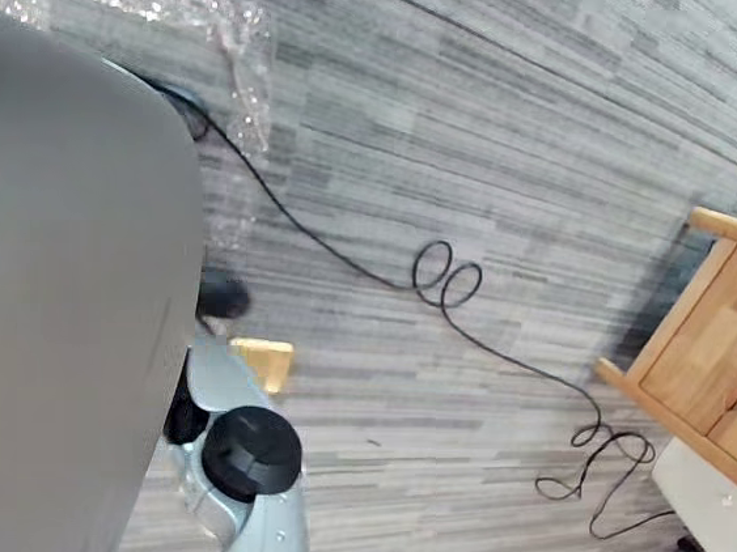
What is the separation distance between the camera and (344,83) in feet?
1.893

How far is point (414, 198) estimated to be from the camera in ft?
2.218

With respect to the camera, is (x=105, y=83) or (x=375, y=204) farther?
(x=375, y=204)

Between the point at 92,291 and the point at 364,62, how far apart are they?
581 millimetres

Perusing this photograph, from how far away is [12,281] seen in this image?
6.9 centimetres

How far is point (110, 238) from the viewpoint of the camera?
8.6 cm

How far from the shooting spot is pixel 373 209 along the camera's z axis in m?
0.665

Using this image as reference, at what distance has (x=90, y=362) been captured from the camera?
85mm

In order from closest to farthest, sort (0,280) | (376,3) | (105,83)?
(0,280)
(105,83)
(376,3)

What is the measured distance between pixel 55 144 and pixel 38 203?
0.50 inches

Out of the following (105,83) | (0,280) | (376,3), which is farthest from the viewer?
(376,3)

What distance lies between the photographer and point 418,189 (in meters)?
0.672

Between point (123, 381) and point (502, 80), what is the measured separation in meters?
0.693

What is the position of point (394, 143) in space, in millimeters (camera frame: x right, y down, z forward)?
(41, -208, 632)

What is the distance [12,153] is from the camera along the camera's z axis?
7.0 cm

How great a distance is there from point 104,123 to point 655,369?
104.7cm

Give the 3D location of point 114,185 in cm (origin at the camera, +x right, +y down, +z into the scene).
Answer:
(-5.6, -2.0, 8.7)

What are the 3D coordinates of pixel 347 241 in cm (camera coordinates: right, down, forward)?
(-3.6, -5.9, 67.4)

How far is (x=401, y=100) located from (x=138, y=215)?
1.911 feet

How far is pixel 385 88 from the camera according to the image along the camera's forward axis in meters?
0.596

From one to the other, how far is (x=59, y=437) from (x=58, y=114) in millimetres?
65

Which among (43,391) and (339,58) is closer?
(43,391)

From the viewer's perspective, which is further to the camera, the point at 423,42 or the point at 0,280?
the point at 423,42
